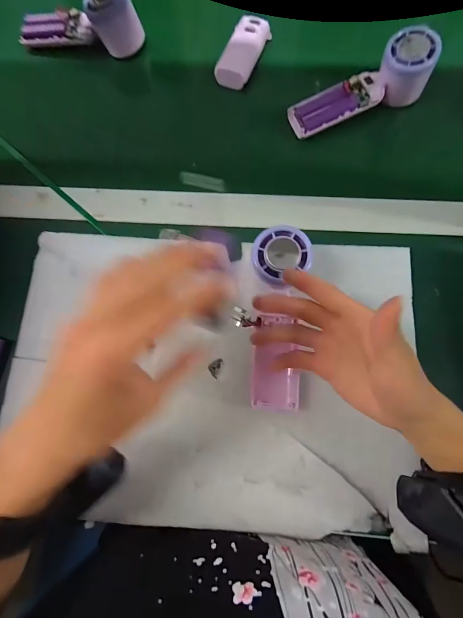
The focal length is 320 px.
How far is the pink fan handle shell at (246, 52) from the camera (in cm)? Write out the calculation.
Opposite edges: (261, 17), (224, 87)
Actual size ≈ 10.1 cm
Size in pixels = √((261 − 224)² + (87 − 17)²) = 79 px
Distance from the camera = focal length × actual size / size in pixels = 320 × 10.1 / 79 = 40.9 cm
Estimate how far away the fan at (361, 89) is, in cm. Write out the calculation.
Opposite edges: (298, 139), (440, 39)
Actual size ≈ 20.5 cm
Size in pixels = √((440 − 298)² + (139 − 39)²) = 174 px
Distance from the camera = focal length × actual size / size in pixels = 320 × 20.5 / 174 = 37.7 cm
